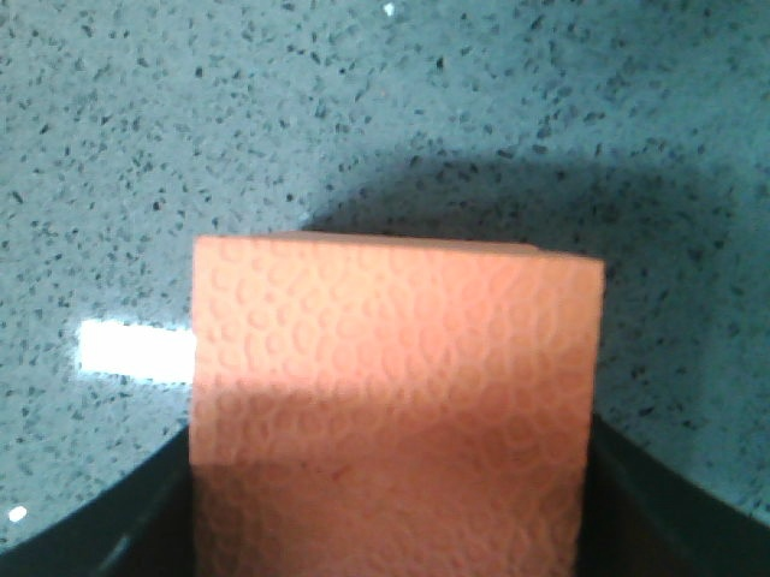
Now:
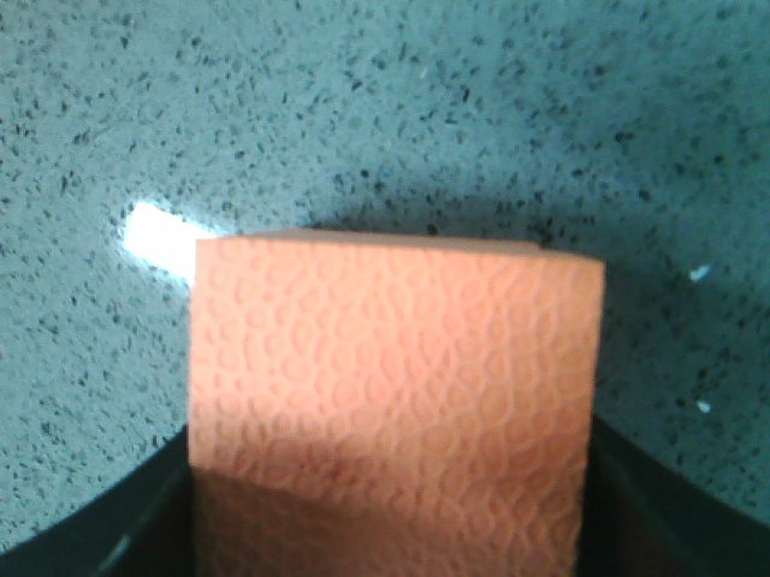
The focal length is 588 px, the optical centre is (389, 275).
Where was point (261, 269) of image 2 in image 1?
moved
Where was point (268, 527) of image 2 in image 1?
moved
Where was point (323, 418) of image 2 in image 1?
moved
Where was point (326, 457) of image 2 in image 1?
moved
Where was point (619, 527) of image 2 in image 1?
on the gripper
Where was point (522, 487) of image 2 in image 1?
moved
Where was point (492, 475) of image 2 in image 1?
moved
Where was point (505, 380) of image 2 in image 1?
moved
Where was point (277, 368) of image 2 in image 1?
moved
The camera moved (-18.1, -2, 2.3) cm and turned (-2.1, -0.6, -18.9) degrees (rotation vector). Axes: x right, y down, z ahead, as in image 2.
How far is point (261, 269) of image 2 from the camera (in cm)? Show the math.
Same point in image 1: it moved, so can't triangulate
Estimated depth: about 7.7 cm
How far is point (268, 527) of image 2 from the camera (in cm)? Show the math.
Same point in image 1: it moved, so can't triangulate
Estimated depth: about 7.9 cm
